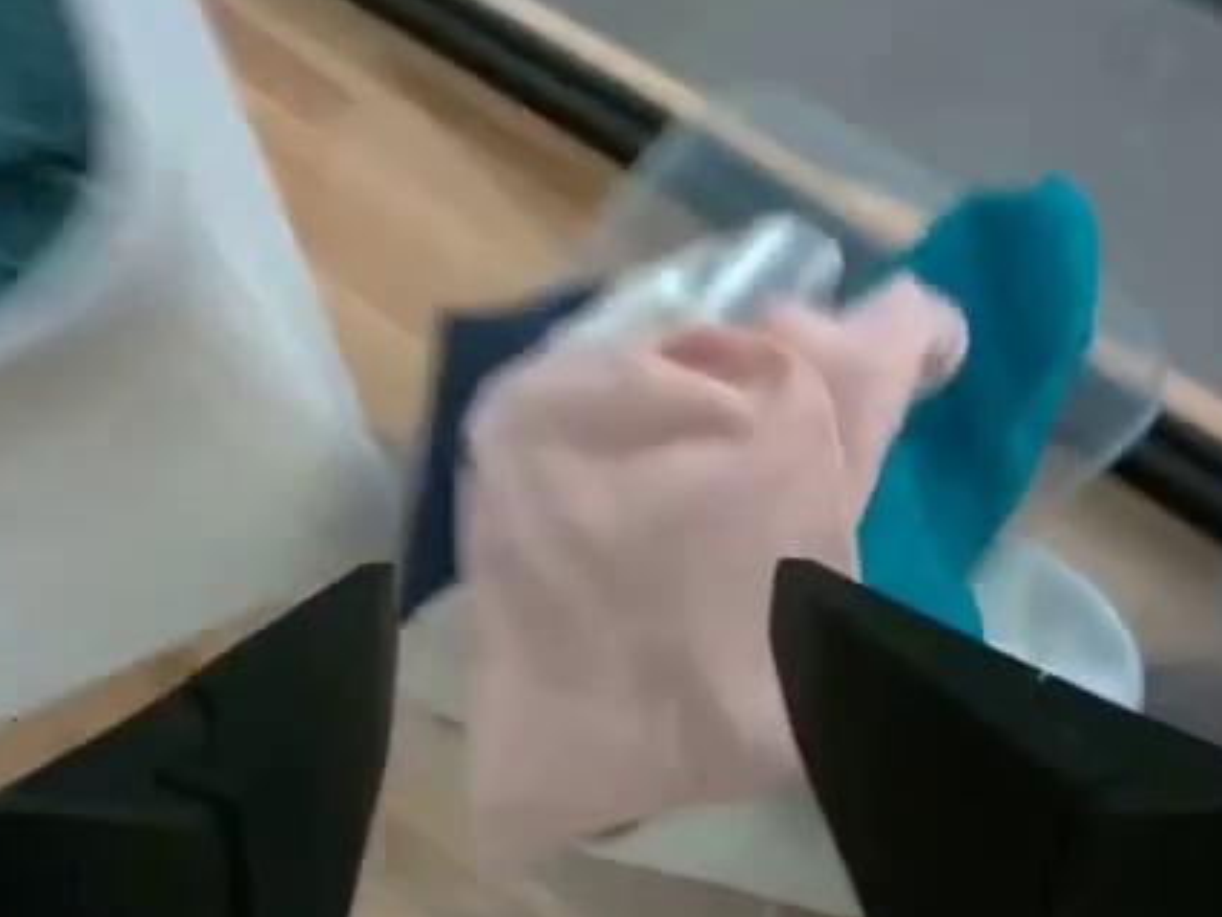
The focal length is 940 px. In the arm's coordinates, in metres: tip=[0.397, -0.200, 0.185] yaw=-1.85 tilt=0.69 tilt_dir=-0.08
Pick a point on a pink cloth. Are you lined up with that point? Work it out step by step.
Pink cloth: pixel (668, 541)
Going straight down, the gripper lands at: (635, 674)
Error right in the picture ≈ 0.008 m
Error up in the picture ≈ 0.023 m
Picture right, in the arm's axes = (cos(yaw), sin(yaw)) = (cos(-1.85), sin(-1.85)) = (-0.276, -0.961)
Picture up, in the arm's axes = (-sin(yaw), cos(yaw)) = (0.961, -0.276)
Move = error right · picture right + error up · picture up = 0.008 · (-0.276, -0.961) + 0.023 · (0.961, -0.276) = (0.020, -0.014) m
New position = tip + move = (0.397, -0.200) + (0.020, -0.014) = (0.417, -0.214) m
Distance to move = √(0.020² + (-0.014)²) = 0.024 m
Lined up (within 0.02 m)? 0.024 ≥ 0.02, so no
